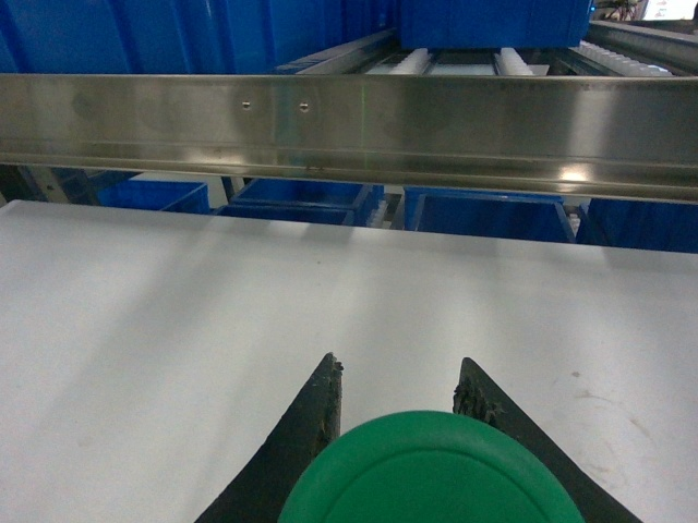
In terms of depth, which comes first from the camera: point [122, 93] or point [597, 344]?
point [597, 344]
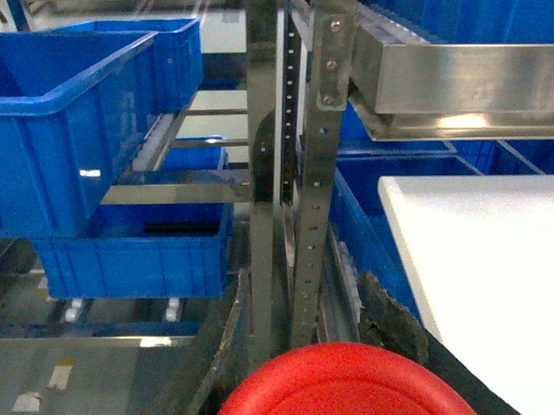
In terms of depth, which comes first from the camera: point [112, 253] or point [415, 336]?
point [415, 336]
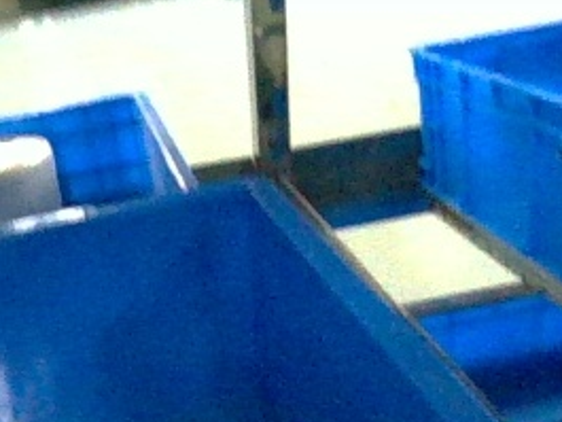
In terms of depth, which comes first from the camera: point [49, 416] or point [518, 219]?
point [49, 416]
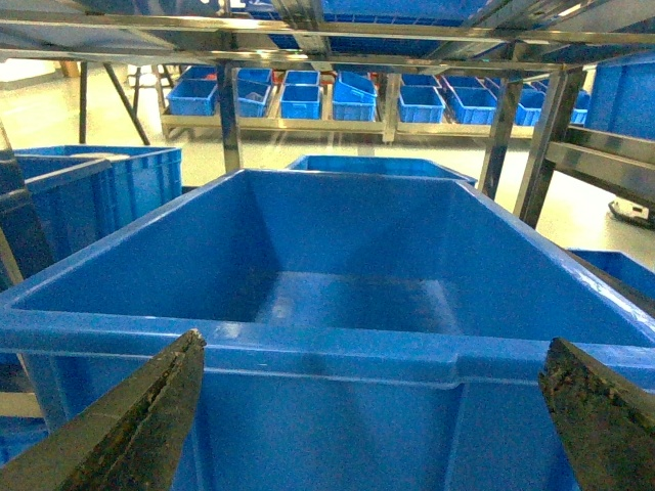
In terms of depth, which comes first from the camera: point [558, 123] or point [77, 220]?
point [77, 220]
